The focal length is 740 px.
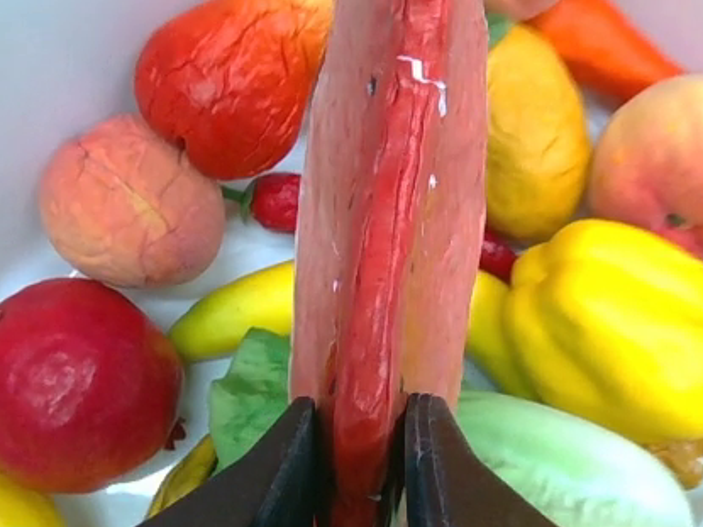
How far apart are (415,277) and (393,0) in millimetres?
50

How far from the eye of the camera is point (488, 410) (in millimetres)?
241

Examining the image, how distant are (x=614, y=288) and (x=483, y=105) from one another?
109 millimetres

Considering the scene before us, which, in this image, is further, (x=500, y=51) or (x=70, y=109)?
(x=500, y=51)

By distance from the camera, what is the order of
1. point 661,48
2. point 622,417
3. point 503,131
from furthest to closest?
point 661,48 > point 503,131 > point 622,417

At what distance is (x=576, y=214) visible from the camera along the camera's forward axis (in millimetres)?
294

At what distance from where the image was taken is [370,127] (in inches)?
5.36

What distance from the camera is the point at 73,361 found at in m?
0.236

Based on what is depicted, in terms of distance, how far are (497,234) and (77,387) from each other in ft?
0.555

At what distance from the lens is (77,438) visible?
0.236 meters

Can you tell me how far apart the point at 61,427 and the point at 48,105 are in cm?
10.4

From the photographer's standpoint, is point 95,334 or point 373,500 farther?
point 95,334

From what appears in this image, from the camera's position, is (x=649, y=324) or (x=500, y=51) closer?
(x=649, y=324)

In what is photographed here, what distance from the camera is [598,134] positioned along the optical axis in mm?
319

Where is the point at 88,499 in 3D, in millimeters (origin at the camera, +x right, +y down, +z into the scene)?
(-98, 89, 276)

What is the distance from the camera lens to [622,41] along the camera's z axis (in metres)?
0.314

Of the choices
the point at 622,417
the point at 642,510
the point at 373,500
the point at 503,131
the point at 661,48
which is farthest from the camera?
the point at 661,48

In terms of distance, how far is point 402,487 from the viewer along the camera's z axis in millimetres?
131

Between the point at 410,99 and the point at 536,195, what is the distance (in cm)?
16.0

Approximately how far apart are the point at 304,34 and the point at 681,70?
0.176m

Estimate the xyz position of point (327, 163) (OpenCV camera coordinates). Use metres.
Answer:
(-0.005, -0.020, 0.155)

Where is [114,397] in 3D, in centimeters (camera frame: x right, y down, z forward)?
(-7.6, 4.3, 23.9)

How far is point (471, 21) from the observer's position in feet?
0.492
